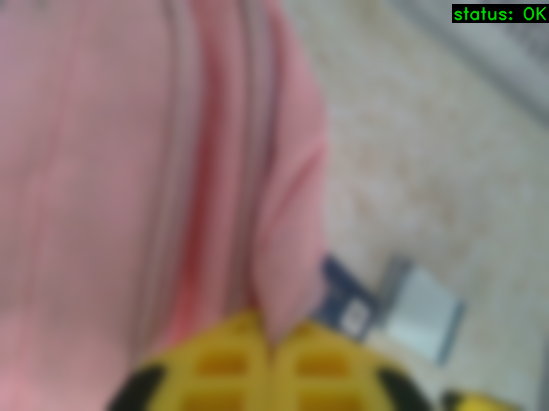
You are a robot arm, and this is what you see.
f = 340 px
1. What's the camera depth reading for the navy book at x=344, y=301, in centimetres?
Somewhere near 36.8 centimetres.
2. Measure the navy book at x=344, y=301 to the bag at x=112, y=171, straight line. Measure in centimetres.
31.6 centimetres or so.
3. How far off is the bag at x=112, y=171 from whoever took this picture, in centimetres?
Roughly 10.4 centimetres.
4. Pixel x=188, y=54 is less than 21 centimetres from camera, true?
yes
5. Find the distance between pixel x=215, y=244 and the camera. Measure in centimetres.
That's 10.5 centimetres.
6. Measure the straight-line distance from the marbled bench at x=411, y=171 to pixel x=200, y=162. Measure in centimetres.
38.2 centimetres or so.
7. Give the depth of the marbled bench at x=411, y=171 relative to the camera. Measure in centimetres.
Roughly 43.1 centimetres.
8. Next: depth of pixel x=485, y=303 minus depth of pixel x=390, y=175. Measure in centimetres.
10.1 centimetres behind.
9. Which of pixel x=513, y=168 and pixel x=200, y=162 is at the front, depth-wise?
Looks like pixel x=200, y=162.
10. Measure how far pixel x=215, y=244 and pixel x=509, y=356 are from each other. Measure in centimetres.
Around 64.3 centimetres, point to point.
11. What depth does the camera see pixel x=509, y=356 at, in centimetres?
Looks like 54.4 centimetres.
